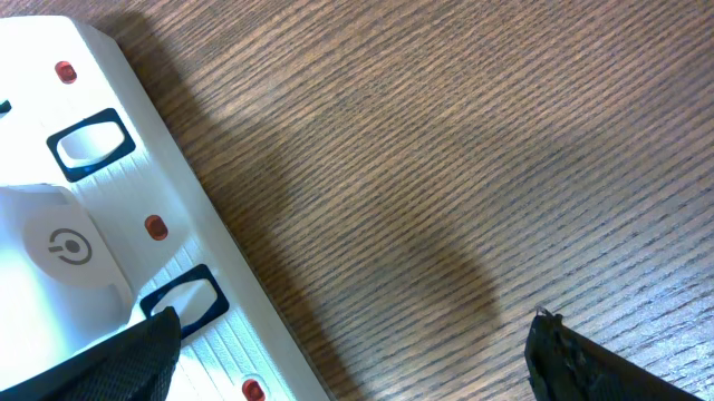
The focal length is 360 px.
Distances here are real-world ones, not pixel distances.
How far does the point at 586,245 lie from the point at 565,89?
0.151 ft

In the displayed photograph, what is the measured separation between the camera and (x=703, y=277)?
0.10 meters

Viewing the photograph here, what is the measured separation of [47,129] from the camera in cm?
10.4

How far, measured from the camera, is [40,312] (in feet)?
0.24

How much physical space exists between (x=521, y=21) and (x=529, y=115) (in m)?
0.03

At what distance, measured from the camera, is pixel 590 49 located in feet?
0.34

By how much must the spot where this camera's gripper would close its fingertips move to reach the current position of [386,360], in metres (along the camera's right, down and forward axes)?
(0.011, 0.016, 0.020)

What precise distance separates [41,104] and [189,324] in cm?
7.8

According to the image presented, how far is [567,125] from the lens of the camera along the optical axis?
10.5 centimetres

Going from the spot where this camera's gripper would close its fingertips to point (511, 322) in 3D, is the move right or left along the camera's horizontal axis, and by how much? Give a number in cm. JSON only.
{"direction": "right", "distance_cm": 4.8}

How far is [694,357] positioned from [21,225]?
0.562 ft

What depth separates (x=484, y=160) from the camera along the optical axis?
109 millimetres

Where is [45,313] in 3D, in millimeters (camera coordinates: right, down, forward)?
(-62, 23, 73)

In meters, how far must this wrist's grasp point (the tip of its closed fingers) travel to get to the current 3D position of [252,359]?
0.03

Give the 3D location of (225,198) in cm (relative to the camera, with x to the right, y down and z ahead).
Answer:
(-4.3, 0.0, 12.2)

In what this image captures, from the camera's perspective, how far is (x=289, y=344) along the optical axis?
114 mm

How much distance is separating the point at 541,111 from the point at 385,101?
0.151 feet

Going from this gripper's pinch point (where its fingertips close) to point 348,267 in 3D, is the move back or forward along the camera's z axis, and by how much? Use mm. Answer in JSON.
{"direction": "forward", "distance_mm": 21}

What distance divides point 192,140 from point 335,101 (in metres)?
0.05

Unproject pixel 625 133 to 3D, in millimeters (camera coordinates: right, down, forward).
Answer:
(78, -19, 102)

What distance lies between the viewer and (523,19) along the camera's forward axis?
10.6 centimetres

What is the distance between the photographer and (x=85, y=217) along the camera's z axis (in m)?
0.09
